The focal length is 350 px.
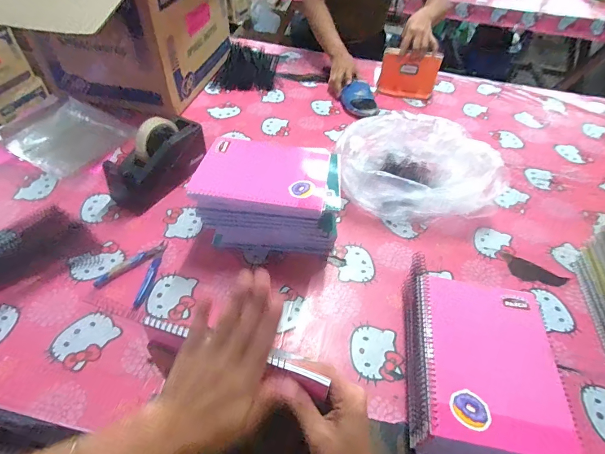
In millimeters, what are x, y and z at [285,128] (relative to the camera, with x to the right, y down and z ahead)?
(-44, -251, 893)

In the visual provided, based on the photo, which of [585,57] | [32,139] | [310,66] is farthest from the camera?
[585,57]

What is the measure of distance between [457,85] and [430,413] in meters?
1.053

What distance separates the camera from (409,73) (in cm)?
100.3

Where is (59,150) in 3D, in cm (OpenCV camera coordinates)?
(-53.9, -16.9, 77.9)

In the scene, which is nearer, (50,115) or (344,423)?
(344,423)

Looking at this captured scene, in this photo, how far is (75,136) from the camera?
809 mm

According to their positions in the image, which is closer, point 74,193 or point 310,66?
point 74,193

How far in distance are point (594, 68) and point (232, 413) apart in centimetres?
272.0

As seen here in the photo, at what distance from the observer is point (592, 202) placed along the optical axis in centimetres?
75.6

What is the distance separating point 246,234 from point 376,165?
0.347 meters

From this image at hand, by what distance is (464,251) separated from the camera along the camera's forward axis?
2.125 ft

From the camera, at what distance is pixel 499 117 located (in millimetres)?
992

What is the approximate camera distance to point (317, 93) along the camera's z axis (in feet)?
3.387

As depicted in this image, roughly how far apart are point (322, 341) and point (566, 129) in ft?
3.075

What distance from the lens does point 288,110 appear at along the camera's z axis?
956 mm

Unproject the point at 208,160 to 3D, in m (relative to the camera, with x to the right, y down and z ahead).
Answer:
(-0.150, -0.106, 0.560)

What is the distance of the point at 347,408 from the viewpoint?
324 mm

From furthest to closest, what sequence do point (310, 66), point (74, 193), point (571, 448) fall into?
1. point (310, 66)
2. point (74, 193)
3. point (571, 448)

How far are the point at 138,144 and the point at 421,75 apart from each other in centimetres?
78.8

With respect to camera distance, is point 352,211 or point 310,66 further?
point 310,66

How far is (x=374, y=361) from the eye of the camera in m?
0.497

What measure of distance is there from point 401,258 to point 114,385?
478 millimetres
